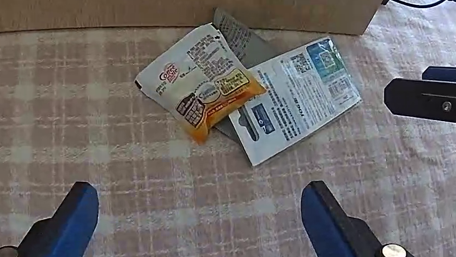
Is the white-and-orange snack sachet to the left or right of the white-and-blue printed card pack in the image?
Left

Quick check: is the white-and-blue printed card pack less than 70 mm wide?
Yep

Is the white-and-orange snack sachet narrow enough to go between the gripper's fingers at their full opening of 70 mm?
Yep

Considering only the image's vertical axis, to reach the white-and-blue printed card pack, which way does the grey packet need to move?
Down

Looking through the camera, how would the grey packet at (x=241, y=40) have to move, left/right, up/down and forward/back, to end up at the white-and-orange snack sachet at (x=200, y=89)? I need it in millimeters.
26 mm to the left / 32 mm down / 20 mm back

